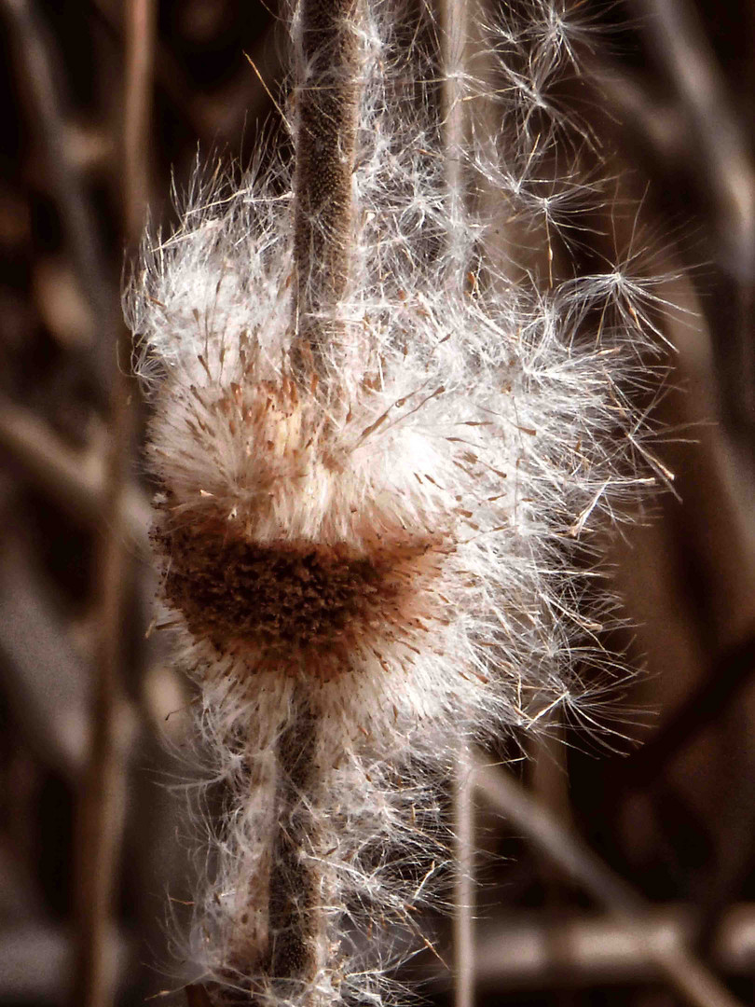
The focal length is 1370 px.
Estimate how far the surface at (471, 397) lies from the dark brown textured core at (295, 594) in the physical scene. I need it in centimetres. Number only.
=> 2.9
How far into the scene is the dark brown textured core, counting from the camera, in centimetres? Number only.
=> 12.2
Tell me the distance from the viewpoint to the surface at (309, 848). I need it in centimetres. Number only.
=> 13.7
